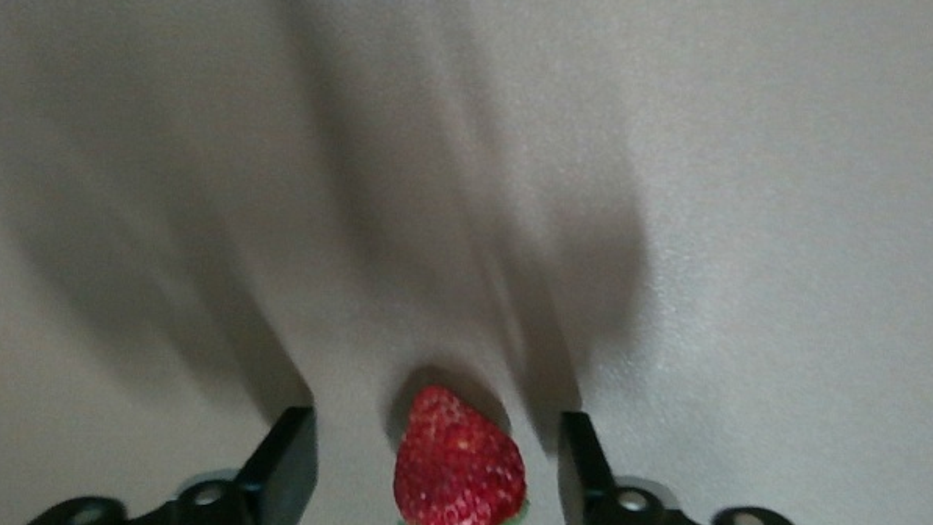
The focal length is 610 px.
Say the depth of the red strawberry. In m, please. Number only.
0.132

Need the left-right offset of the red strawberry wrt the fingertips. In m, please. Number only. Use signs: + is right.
+0.006

